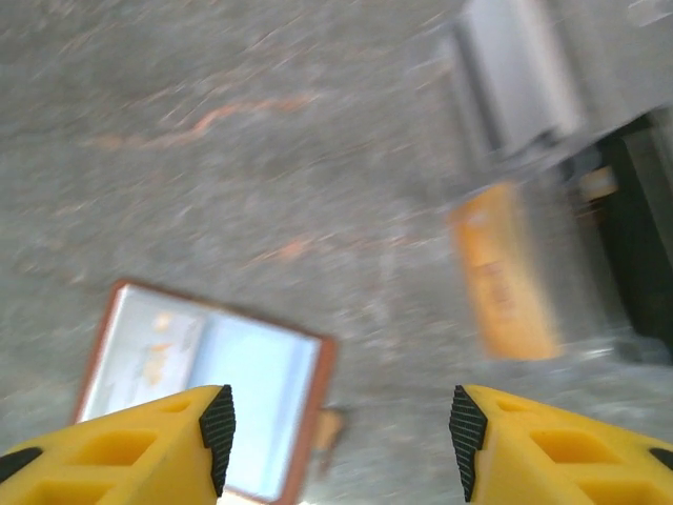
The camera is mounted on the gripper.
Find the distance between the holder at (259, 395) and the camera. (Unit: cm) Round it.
25
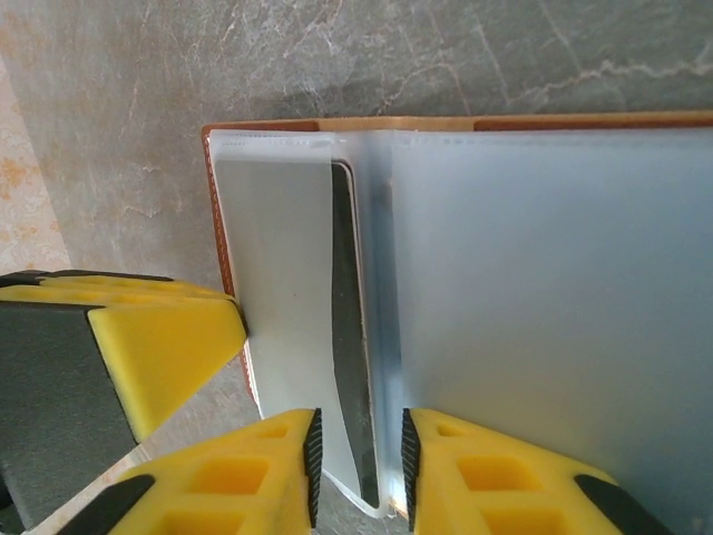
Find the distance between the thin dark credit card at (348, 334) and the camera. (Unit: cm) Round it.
9
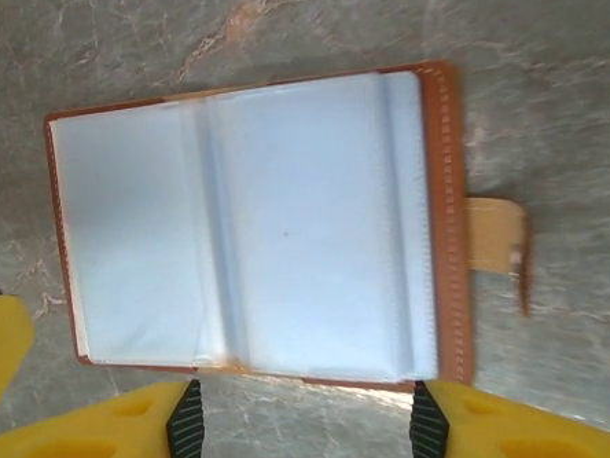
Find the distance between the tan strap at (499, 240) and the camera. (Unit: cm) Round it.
16
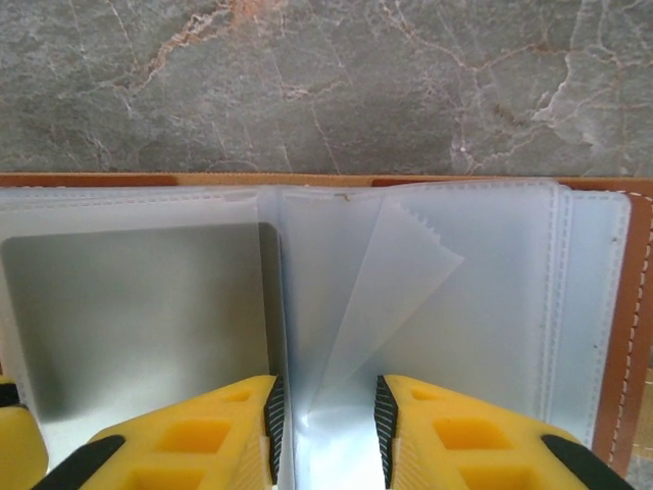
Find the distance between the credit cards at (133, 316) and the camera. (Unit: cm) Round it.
9
